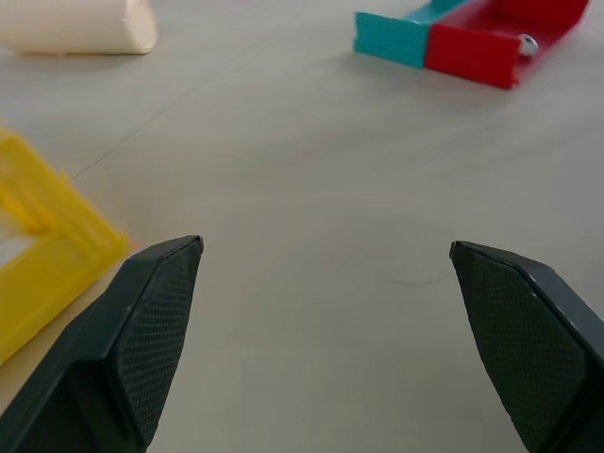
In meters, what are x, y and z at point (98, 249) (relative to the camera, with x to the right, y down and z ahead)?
(-0.091, 0.010, 0.167)

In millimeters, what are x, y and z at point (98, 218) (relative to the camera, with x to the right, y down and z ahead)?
(-97, -5, 178)

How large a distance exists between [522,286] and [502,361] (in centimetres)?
1.6

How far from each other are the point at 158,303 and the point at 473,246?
0.241ft

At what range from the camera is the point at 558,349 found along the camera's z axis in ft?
0.201

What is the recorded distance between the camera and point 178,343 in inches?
3.07

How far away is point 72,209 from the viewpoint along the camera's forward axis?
17.5cm

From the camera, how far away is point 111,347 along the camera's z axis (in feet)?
0.186

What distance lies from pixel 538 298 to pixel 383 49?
0.341 meters

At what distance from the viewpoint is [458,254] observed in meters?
0.097

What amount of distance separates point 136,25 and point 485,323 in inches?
17.92

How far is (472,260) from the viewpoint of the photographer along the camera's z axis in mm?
89

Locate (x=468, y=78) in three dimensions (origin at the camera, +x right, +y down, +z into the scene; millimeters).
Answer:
(138, -124, 304)

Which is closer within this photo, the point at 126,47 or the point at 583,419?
the point at 583,419

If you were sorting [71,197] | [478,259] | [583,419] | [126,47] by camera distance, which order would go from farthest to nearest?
[126,47] → [71,197] → [478,259] → [583,419]

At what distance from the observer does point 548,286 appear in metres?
0.068

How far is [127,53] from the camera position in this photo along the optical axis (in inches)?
16.73

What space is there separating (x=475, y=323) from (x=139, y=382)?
0.240 feet

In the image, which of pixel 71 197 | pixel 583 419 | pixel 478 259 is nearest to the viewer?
pixel 583 419

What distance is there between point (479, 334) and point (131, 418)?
0.073 m

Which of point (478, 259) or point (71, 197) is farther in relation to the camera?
point (71, 197)

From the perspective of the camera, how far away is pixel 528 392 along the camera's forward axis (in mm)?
66

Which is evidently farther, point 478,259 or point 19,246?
point 19,246
